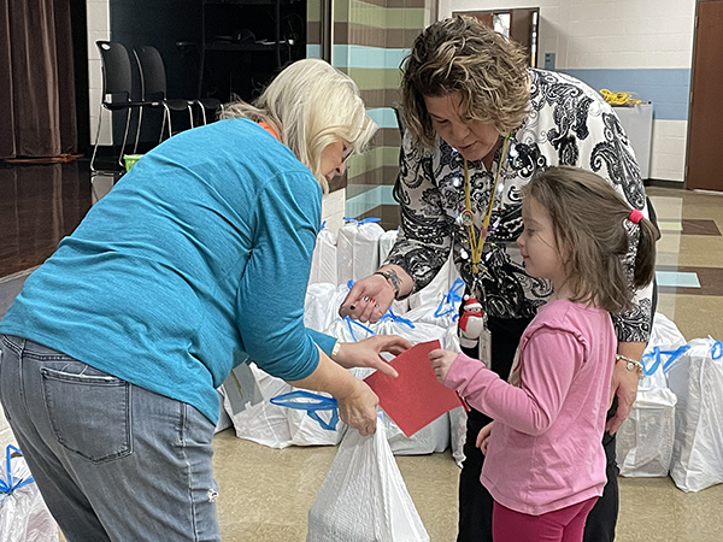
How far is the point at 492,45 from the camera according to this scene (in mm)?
1553

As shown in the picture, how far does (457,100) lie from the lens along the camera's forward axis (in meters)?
1.55

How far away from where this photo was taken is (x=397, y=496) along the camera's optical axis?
1.83m

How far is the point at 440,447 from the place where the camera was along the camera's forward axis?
9.48 ft

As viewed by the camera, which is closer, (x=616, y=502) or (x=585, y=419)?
(x=585, y=419)

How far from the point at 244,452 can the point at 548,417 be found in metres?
1.57

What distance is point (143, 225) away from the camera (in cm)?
117

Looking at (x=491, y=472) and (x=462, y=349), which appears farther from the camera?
(x=462, y=349)

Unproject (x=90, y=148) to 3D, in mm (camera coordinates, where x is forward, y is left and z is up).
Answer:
(8086, 2448, 1107)

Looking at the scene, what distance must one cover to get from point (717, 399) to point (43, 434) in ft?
6.87

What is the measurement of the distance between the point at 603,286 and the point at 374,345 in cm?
42

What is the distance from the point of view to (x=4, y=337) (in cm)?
117

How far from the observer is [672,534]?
2388 mm

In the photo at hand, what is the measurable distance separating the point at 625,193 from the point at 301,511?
1.31m

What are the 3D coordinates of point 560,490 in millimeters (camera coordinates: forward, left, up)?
(1505, -329, -363)

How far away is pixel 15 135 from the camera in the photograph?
730cm

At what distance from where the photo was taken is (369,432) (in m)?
1.67

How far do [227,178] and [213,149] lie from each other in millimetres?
54

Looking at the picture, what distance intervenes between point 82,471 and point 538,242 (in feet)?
2.61

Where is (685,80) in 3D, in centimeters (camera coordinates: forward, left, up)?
(1099, -388, 229)

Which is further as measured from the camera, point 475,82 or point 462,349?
point 462,349

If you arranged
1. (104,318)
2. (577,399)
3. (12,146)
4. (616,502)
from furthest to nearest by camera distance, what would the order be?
(12,146) → (616,502) → (577,399) → (104,318)

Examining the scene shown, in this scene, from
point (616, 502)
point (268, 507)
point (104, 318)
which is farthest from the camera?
point (268, 507)
